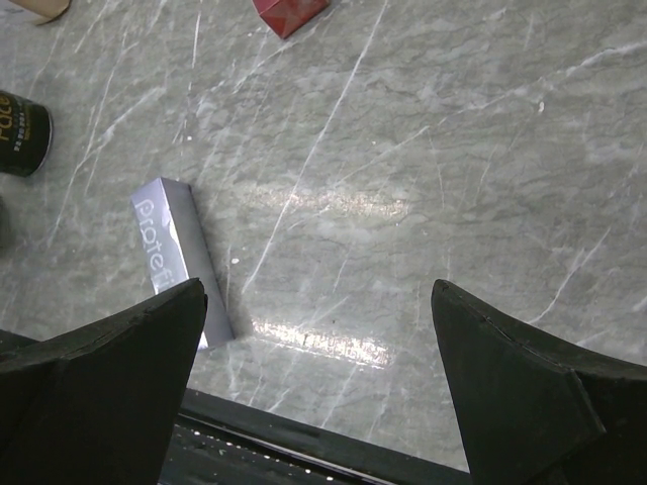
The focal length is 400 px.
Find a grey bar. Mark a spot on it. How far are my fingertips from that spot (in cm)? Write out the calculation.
Where the fingertips would meet: pixel (316, 289), depth ~ 14.9 cm
Grey bar: pixel (176, 250), depth ~ 36.5 cm
Forward = object depth - fingertip depth = 36.5 - 14.9 = 21.6 cm
Right of the fingertips ~ -13.7 cm
Down from the fingertips ~ -0.9 cm
Total distance = sqrt(forward**2 + right**2 + down**2) = sqrt(21.6**2 + (-13.7)**2 + (-0.9)**2) = 25.6 cm
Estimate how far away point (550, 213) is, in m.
0.287
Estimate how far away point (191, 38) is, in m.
0.424
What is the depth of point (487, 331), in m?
0.096
